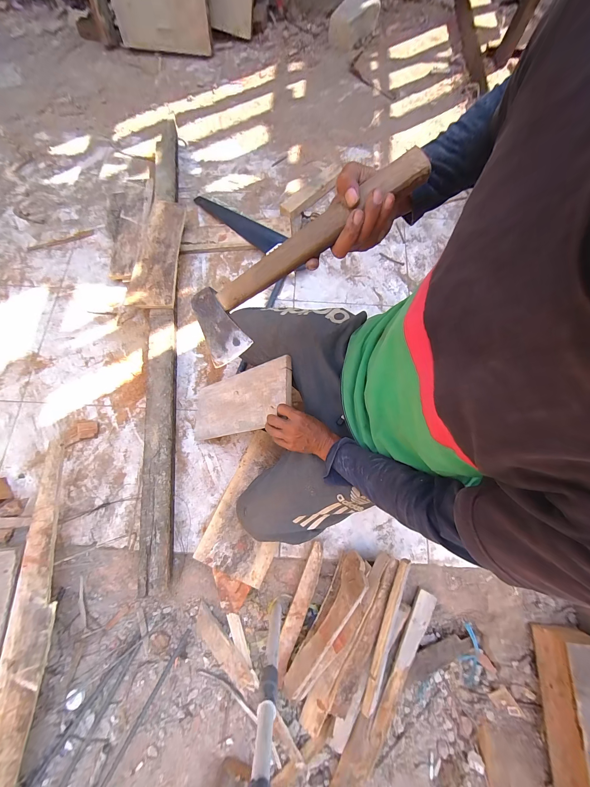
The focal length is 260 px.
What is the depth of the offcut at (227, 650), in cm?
67.1
